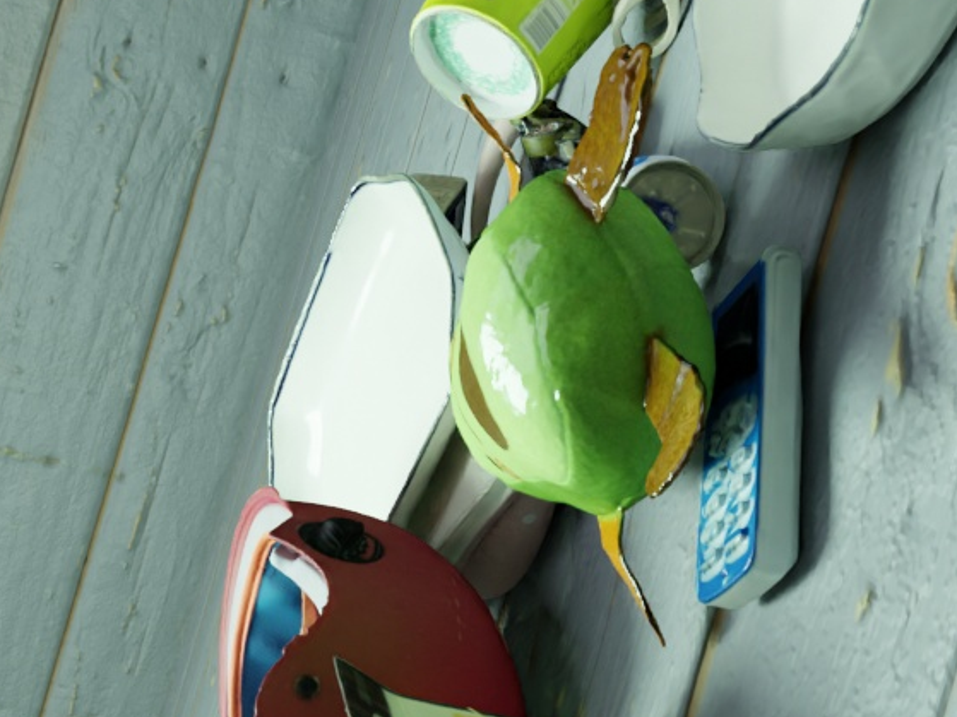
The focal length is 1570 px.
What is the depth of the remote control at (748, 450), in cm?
55.3
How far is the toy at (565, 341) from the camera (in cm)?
59.1
